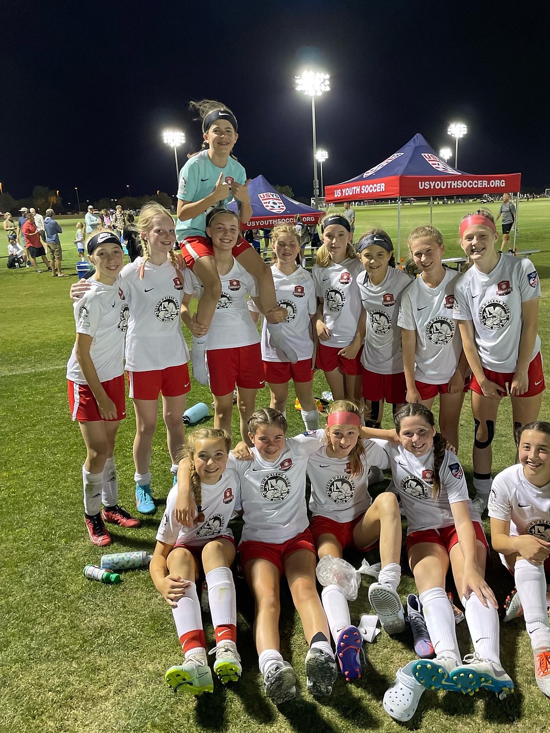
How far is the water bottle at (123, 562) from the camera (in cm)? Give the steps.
Edges: (100, 564), (151, 559)
True size ≈ 32.4 cm
Size in pixels = sqrt((151 - 100)^2 + (564 - 559)^2) = 51 px
Focal length ≈ 530 px
Distance = focal length * true size / size in pixels = 530 * 32.4 / 51 = 336.7 cm
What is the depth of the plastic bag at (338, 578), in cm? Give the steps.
Edges: (317, 564), (359, 587)
True size ≈ 25.7 cm
Size in pixels = sqrt((359 - 317)^2 + (587 - 564)^2) = 48 px
Distance = focal length * true size / size in pixels = 530 * 25.7 / 48 = 283.8 cm
